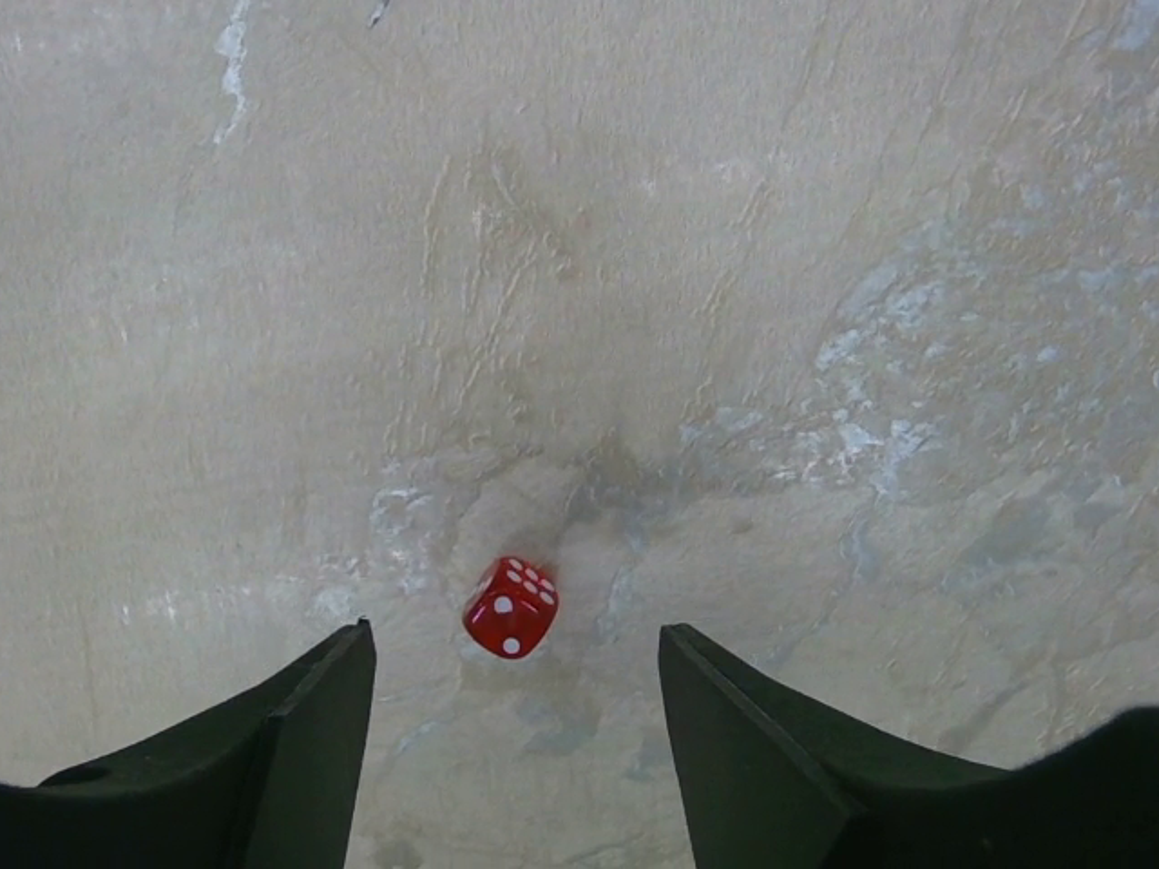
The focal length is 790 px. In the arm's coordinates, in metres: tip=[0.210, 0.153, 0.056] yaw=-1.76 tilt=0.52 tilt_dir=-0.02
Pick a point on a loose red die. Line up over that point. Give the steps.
Loose red die: at (511, 607)
Going straight down, the gripper lands at: (536, 545)
Gap right in the picture ≈ -0.005 m
Gap up in the picture ≈ -0.010 m
Picture right, in the arm's axes = (cos(yaw), sin(yaw)) = (cos(-1.76), sin(-1.76)) = (-0.188, -0.982)
Picture up, in the arm's axes = (-sin(yaw), cos(yaw)) = (0.982, -0.188)
Move = gap right × picture right + gap up × picture up = -0.005 × (-0.188, -0.982) + (-0.010) × (0.982, -0.188) = (-0.009, 0.007) m
Target = tip + move = (0.210, 0.153) + (-0.009, 0.007) = (0.201, 0.160) m
Length of the move = √((-0.009)² + 0.007²) = 0.011 m
Lined up before moving (within 0.02 m)? 0.011 < 0.02, so yes
